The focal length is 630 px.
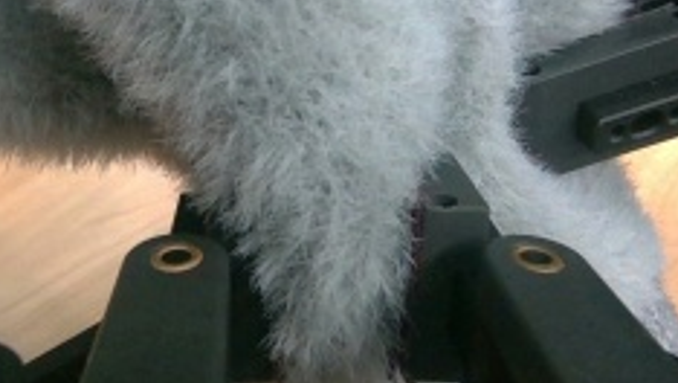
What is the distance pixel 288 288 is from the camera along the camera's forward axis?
0.270 feet

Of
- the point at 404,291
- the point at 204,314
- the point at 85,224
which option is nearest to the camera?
the point at 204,314

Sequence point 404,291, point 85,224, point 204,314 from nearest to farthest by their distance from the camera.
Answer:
point 204,314 → point 404,291 → point 85,224

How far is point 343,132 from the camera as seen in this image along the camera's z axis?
0.262 ft

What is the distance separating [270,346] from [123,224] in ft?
0.75

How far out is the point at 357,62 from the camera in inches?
3.16

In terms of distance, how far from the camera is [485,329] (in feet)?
0.25

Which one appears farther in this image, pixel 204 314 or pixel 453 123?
pixel 453 123

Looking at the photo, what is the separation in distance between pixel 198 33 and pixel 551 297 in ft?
0.16

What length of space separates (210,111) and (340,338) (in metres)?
0.03

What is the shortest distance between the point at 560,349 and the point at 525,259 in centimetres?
1.9

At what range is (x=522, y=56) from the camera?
0.11m

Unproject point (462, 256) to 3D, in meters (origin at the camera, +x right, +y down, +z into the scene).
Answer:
(0.015, 0.008, 0.084)

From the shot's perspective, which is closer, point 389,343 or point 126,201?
point 389,343

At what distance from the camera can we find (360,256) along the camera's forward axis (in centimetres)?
8.3

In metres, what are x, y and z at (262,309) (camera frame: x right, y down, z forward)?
(-0.010, 0.015, 0.083)

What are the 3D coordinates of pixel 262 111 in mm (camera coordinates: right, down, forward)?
(-10, -10, 77)

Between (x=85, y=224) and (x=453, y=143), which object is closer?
(x=453, y=143)

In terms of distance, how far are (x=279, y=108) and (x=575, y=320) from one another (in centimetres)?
4.0

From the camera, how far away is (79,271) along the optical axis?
27.5 cm

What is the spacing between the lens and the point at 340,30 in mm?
79

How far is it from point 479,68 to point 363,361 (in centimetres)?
4.4

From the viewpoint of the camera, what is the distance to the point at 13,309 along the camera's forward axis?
10.13 inches
